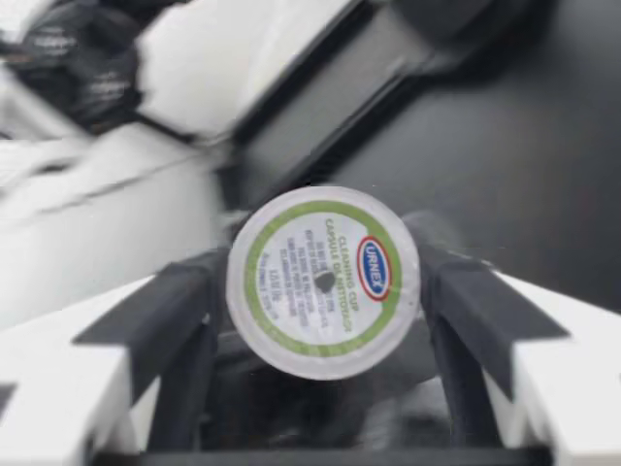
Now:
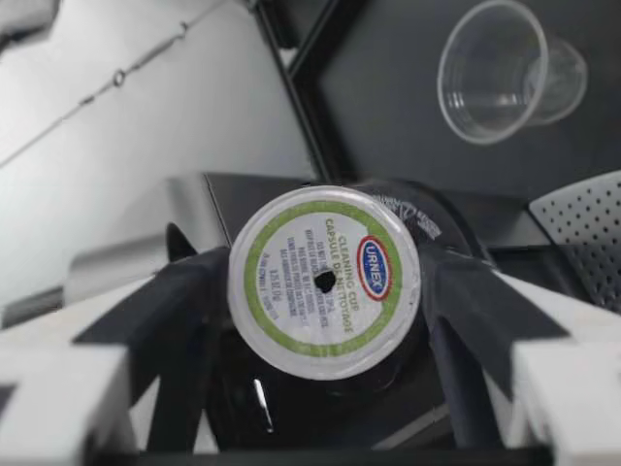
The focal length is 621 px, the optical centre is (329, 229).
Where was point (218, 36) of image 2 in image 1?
[175, 186]
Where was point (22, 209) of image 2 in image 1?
out of view
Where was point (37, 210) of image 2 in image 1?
out of view
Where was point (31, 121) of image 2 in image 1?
out of view
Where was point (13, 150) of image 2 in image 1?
out of view
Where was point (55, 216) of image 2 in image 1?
out of view
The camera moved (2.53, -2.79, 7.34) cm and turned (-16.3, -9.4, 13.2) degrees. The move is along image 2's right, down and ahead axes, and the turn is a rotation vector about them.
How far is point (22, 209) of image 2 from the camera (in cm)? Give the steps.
Match in image 1: out of view, so can't triangulate
Depth by eye ≈ 65.0 cm
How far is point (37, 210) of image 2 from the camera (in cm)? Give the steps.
Match in image 1: out of view, so can't triangulate
Depth by eye ≈ 65.3 cm
